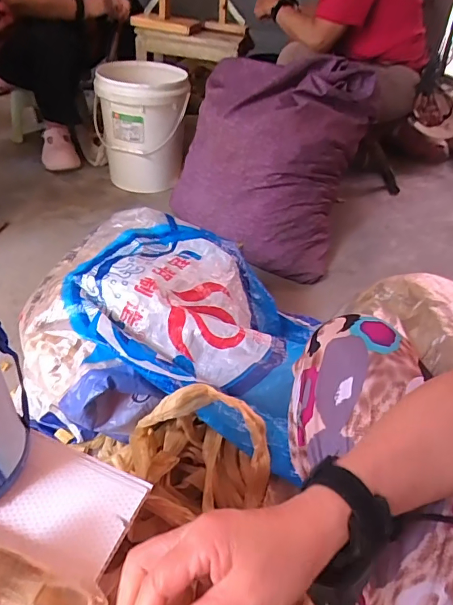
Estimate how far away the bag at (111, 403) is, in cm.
66.9
